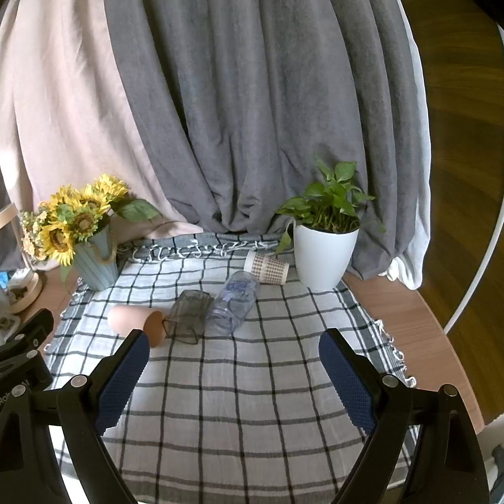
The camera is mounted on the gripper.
Check whether the patterned paper cup at 270,270 measures more than 0.04 meters from side to side.
A) Yes
B) No
=> A
how far the white plant pot at 321,254 from the patterned paper cup at 270,270
A) 0.116 meters
B) 0.077 meters
=> A
I need the length of the patterned paper cup at 270,270.
A) 0.092 meters
B) 0.422 meters
C) 0.153 meters
D) 0.254 meters
=> A
